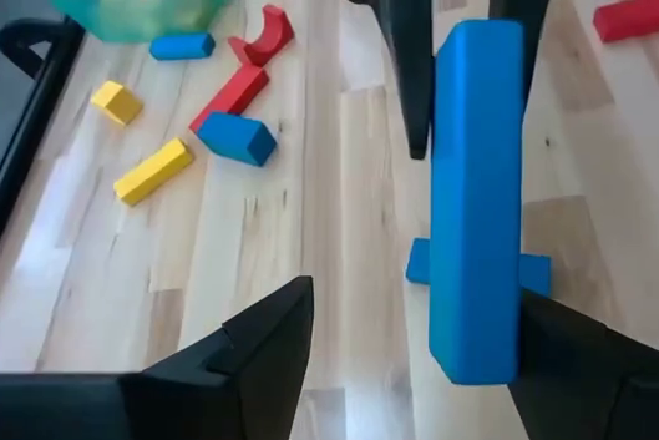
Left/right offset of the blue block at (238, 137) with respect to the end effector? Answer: left by 12.0 centimetres
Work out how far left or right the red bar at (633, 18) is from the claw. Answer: right by 20.9 centimetres
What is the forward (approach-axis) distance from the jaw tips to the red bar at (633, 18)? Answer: 27.1 centimetres
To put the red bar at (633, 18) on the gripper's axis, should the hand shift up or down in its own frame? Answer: up
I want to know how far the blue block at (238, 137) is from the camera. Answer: 34.8 centimetres
